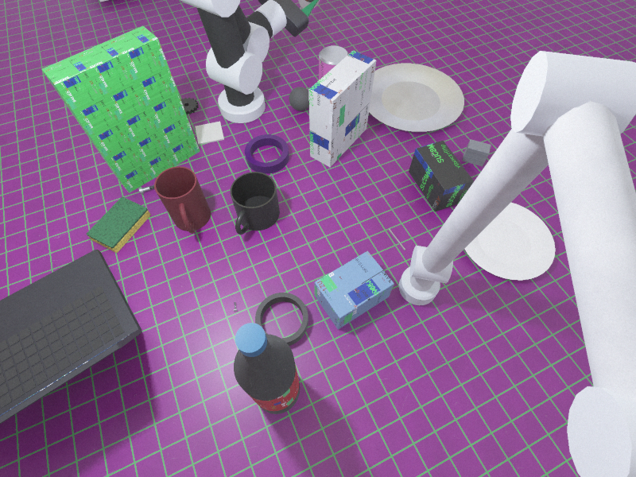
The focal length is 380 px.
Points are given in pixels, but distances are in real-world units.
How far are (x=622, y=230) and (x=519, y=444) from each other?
0.519 metres

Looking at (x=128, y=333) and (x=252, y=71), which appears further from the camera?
(x=252, y=71)

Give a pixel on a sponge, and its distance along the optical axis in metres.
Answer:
(118, 224), 0.775 metres

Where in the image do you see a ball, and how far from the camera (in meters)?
[300,98], 0.939 meters

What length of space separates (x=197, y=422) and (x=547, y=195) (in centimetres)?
83.9

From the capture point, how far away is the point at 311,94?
29.42 inches

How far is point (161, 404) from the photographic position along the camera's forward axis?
625 millimetres

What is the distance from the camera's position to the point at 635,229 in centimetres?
22.0

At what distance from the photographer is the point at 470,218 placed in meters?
0.423

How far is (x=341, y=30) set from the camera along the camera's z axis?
45.96 inches

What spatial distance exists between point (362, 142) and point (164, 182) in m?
0.464

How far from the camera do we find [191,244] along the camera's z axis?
2.559 ft

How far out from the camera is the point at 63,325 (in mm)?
680

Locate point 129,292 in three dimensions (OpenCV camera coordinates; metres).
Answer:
(-0.360, 0.104, 0.725)

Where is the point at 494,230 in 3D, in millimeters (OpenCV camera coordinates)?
(369, -17, 794)

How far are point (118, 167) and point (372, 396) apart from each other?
0.664 m

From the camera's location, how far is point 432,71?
104.0 centimetres

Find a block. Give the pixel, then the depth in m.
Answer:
(476, 153), 0.862 m

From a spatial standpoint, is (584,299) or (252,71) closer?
(584,299)

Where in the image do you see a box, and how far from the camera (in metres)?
[340,106], 0.764 metres

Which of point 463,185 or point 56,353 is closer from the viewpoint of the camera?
point 56,353
